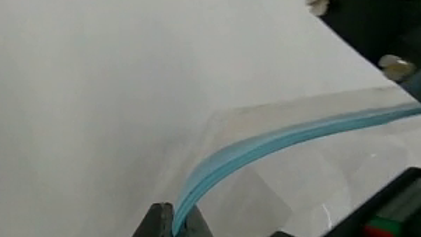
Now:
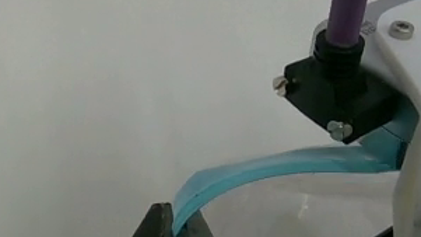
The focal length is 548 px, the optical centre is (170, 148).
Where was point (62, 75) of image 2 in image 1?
[15, 47]
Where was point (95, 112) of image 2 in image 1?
[50, 89]
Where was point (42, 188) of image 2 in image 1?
out of view
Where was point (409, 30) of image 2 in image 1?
moved
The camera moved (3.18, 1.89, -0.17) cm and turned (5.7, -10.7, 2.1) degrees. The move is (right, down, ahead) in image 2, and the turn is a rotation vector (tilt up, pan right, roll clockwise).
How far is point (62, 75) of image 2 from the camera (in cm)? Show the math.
Same point in image 1: (15, 47)
Lens distortion: small
With the camera's turn undone = (15, 47) rotated by (-5.7, 10.7, -2.1) degrees = (120, 109)
Parallax in x = 120 - 62 = 58 px
Pixels from centre = 120 - 170 = -50 px
Depth = (focal length · move right - pixels from centre · move ahead) / parallax = (548 · 3.18 - (-50) · (-0.17)) / 58 = (1742.64 - 8.5) / 58 = 1734.14 / 58 = 29.9 cm
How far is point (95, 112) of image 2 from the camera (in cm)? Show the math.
Same point in image 1: (50, 89)
Lens distortion: small
With the camera's turn undone = (50, 89) rotated by (-5.7, 10.7, -2.1) degrees = (154, 147)
Parallax in x = 154 - 95 = 59 px
Pixels from centre = 154 - 170 = -16 px
Depth = (focal length · move right - pixels from centre · move ahead) / parallax = (548 · 3.18 - (-16) · (-0.17)) / 59 = (1742.64 - 2.72) / 59 = 1739.92 / 59 = 29.5 cm
